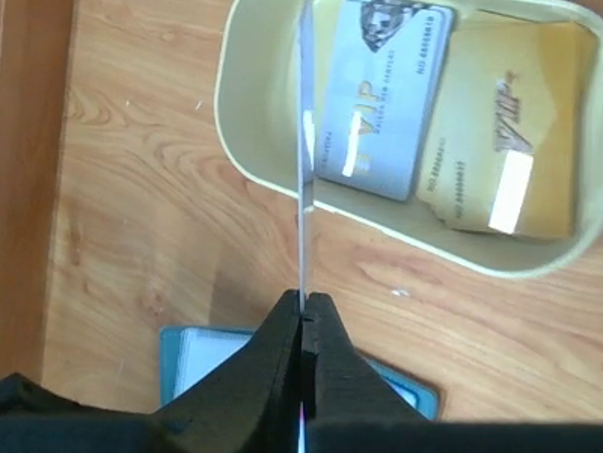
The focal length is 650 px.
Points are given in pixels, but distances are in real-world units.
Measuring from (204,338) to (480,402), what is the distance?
169 millimetres

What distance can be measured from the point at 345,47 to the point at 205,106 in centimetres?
11.0

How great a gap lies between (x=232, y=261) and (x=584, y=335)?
19.9 centimetres

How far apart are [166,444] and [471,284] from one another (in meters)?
0.273

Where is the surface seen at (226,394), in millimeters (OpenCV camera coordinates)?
(-10, 22, 86)

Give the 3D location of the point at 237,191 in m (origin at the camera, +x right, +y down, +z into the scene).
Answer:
(-0.036, -0.020, 0.376)

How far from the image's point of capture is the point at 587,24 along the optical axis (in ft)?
0.788

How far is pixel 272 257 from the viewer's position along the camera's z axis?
14.39 inches

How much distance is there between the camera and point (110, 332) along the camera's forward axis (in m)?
0.464

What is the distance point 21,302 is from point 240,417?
46.1cm

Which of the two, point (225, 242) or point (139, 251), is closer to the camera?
point (225, 242)

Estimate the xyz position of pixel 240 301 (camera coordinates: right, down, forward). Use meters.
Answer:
(-0.035, 0.044, 0.384)

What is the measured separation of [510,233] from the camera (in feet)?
0.889

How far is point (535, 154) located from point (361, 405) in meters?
0.206

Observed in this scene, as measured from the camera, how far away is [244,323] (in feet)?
1.261

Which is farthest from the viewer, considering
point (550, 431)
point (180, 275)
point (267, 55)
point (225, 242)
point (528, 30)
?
point (180, 275)

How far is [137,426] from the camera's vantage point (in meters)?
0.034

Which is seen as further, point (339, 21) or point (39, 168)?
point (39, 168)

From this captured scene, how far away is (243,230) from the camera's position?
37.7 cm

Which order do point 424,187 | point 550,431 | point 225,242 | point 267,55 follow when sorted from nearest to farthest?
point 550,431 → point 424,187 → point 267,55 → point 225,242

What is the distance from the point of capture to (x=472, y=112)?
0.275 m

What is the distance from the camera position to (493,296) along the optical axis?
0.290 metres

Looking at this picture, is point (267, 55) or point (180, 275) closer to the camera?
point (267, 55)
